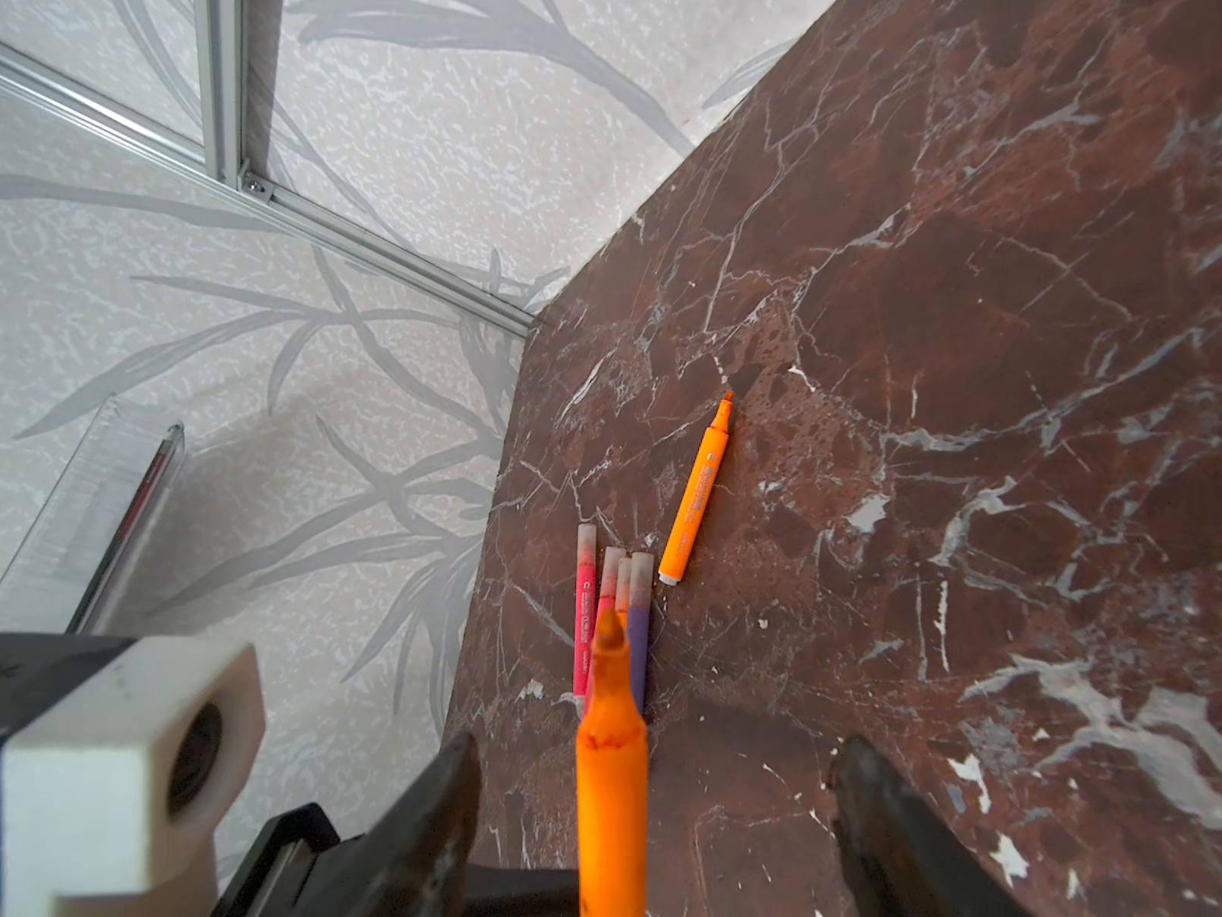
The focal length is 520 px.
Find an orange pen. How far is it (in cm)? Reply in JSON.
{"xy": [712, 444], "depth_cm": 33.2}
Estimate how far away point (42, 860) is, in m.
0.077
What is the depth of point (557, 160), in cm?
57.4
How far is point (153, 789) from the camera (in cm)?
8.7
